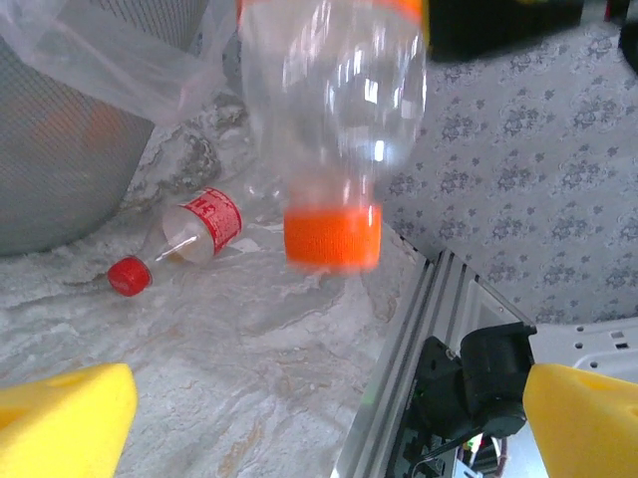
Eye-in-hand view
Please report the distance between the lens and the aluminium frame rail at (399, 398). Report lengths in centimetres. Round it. 44
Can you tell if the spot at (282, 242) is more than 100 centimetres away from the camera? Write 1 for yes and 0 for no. 0
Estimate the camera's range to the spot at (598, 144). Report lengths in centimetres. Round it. 53
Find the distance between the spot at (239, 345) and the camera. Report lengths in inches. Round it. 15
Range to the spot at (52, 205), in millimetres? 273
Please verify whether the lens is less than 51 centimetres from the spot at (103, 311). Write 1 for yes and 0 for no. 1
